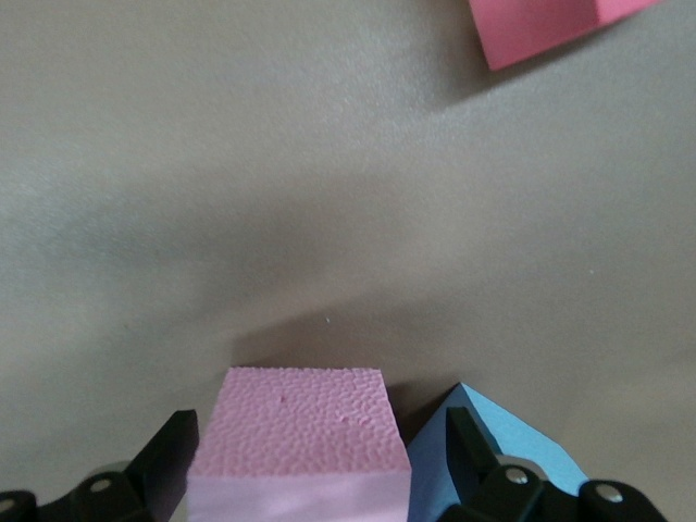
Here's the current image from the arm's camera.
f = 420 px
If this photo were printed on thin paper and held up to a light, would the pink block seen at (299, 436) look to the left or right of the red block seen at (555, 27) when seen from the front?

Left

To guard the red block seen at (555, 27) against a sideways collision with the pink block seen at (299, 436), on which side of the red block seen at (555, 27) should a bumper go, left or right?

Left

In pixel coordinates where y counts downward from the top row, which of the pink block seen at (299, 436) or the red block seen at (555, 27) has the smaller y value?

The red block

